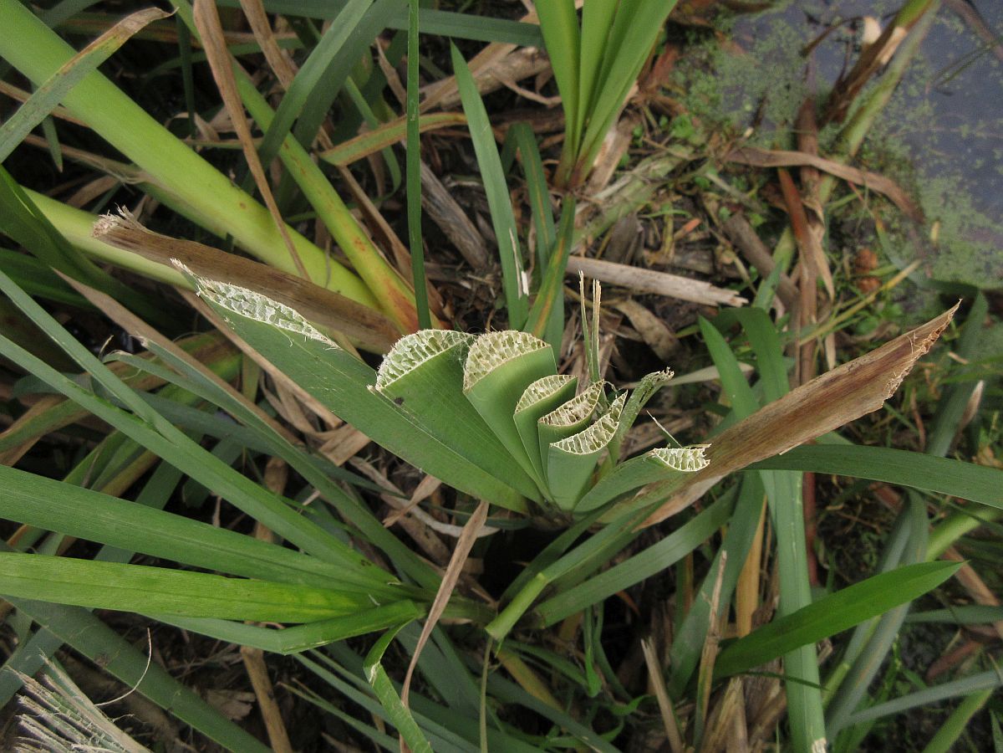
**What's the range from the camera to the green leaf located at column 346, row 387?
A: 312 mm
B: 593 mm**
A

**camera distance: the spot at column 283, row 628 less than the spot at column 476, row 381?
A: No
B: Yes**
A

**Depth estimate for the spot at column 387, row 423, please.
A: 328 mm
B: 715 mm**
A

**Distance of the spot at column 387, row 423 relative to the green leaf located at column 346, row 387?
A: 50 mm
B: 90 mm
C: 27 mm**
C

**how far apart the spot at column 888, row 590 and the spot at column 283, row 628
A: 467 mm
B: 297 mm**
B

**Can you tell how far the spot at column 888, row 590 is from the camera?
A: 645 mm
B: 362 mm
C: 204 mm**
B

